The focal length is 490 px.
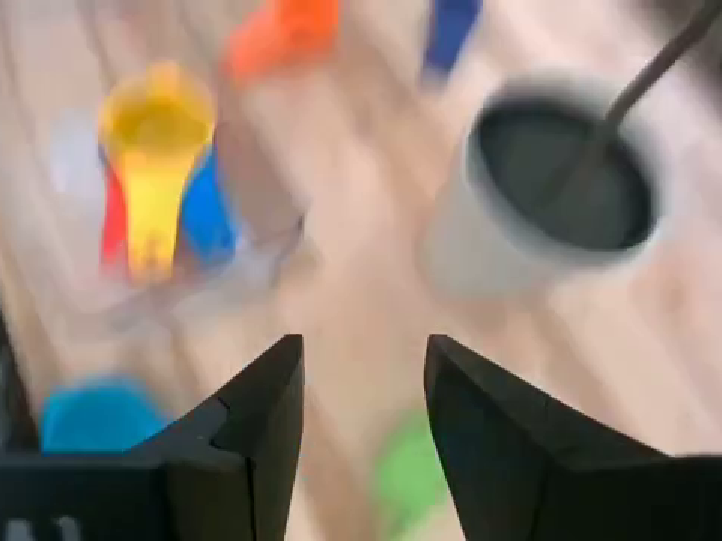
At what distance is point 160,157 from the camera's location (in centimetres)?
33.3

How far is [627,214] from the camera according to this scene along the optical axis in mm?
315

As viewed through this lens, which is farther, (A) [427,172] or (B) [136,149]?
(A) [427,172]

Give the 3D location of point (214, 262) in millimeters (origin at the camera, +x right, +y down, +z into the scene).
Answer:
(-115, -6, 375)

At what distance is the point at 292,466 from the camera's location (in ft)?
0.285

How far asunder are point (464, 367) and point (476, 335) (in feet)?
1.050

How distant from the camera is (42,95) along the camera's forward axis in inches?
15.62

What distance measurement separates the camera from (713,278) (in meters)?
0.464

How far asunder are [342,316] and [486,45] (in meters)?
0.334

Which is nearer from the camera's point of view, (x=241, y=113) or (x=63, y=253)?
(x=63, y=253)

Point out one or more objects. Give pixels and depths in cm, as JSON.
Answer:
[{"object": "basket", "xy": [14, 226], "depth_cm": 35.3}]

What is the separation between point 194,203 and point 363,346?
0.162 m

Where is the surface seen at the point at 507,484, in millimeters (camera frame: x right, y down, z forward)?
(20, 30, 70)

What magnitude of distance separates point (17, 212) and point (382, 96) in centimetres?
32.9

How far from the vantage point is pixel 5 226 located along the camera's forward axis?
1.153 ft

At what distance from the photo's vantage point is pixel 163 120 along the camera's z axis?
1.145ft

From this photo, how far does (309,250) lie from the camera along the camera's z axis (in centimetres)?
39.5

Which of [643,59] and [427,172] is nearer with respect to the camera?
[427,172]
